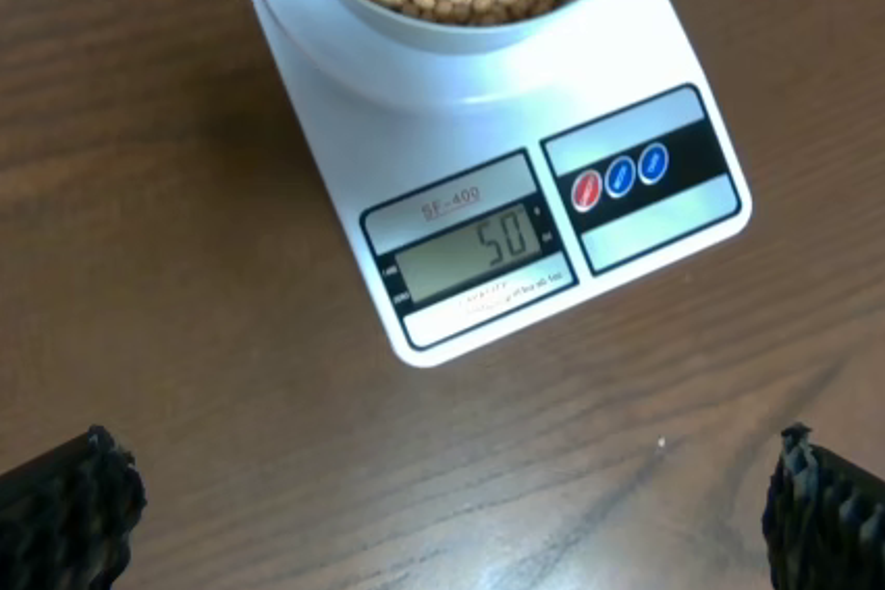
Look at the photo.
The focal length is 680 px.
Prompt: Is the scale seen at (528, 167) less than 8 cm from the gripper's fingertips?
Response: No.

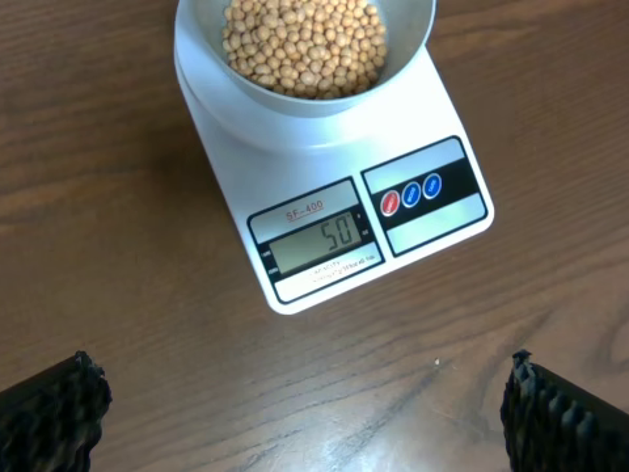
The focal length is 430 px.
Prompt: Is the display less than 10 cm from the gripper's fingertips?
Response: No.

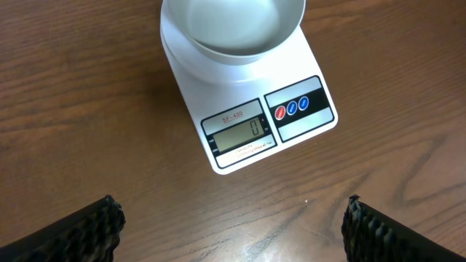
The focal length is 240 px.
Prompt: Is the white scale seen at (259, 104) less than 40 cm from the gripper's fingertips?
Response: Yes.

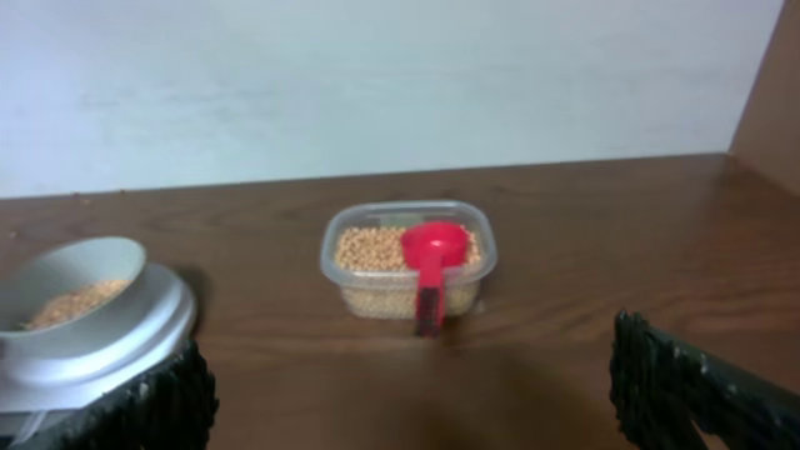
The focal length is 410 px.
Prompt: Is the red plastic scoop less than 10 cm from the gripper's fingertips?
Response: No.

